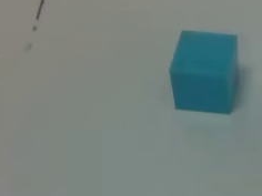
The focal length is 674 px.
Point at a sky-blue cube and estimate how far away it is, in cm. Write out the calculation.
Location: (205, 70)
Edge pixels: (200, 110), (208, 32)
Span in pixels = √((208 − 200)² + (110 − 32)²) = 78 px
Real span ≈ 5.1 cm
Distance = focal length × real span / span in pixels = 674 × 5.1 / 78 = 44.1 cm
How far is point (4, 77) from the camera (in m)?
0.475
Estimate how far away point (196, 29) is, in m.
0.509
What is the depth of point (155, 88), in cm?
47.0
